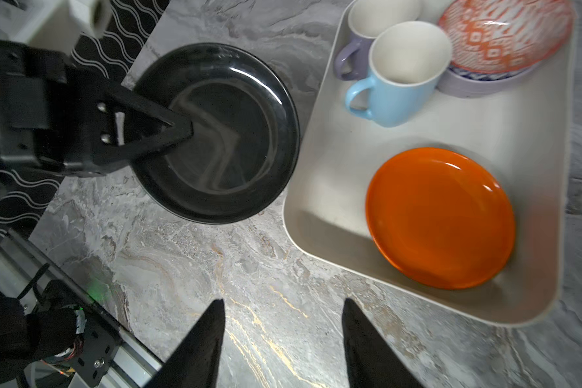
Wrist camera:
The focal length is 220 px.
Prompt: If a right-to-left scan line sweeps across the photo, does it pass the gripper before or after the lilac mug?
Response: after

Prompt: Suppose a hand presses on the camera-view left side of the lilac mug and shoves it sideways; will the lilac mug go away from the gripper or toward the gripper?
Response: away from the gripper

